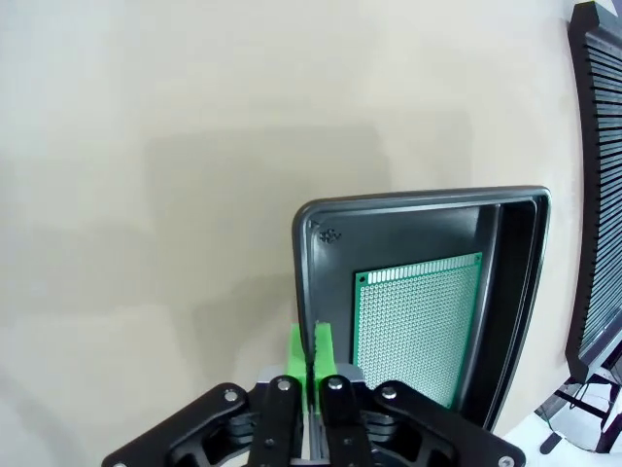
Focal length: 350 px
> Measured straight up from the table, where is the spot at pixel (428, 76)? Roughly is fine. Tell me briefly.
Its height is 0 cm.
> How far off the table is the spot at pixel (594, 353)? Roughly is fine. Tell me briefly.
It's 4 cm up.
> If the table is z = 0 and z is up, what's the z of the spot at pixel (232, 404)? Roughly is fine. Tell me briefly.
It's 10 cm up.
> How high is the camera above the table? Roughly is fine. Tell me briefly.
It's 18 cm up.
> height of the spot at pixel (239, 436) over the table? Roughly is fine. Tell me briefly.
Its height is 10 cm.
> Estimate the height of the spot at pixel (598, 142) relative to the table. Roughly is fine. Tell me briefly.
Its height is 2 cm.
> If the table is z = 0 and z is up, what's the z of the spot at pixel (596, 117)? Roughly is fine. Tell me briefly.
Its height is 2 cm.
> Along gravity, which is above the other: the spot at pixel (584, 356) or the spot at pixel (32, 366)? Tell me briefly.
The spot at pixel (584, 356) is higher.
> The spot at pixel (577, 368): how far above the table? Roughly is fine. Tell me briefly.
It's 3 cm up.
